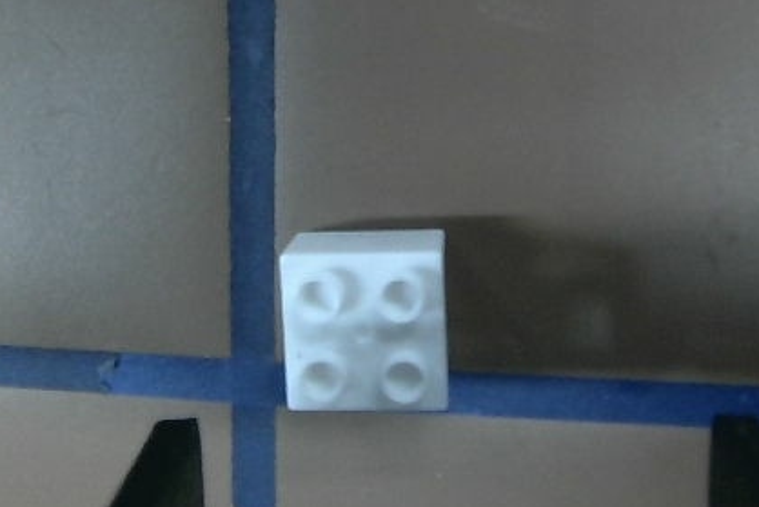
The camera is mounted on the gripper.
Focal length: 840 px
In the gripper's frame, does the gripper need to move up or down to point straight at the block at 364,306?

Up.

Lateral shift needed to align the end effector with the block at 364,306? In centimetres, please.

Left by 1.9 centimetres.

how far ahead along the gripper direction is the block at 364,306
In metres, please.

0.007 metres.

